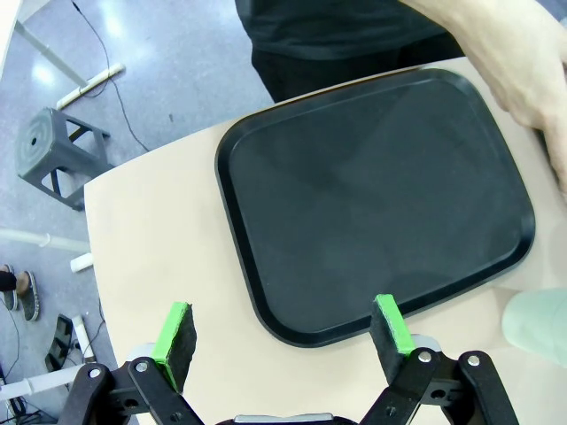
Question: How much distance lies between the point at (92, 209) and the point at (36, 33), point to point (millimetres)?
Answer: 2628 millimetres

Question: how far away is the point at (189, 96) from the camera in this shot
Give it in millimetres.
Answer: 1347 millimetres

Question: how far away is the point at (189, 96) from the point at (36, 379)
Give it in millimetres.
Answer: 1342 millimetres

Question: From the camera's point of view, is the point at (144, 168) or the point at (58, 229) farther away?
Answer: the point at (58, 229)

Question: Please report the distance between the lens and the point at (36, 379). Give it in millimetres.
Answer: 802 millimetres

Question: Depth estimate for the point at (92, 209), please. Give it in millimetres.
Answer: 374 millimetres

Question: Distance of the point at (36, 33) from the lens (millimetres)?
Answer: 1696 millimetres

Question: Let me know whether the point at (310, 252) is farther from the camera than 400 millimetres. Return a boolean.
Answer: false

